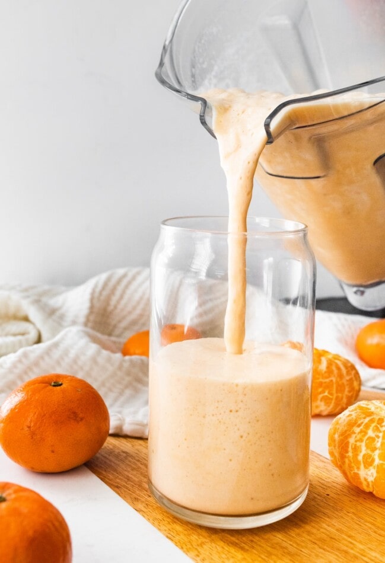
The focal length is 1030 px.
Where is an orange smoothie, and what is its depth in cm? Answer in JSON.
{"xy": [229, 426], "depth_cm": 43.2}
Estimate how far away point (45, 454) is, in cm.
47.7
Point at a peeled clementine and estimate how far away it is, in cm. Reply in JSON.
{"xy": [333, 383], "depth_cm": 55.6}
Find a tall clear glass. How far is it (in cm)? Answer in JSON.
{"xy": [224, 390], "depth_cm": 42.9}
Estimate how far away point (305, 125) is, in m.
0.50
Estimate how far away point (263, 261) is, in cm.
44.3
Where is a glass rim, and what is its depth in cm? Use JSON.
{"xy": [260, 221], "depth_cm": 47.8}
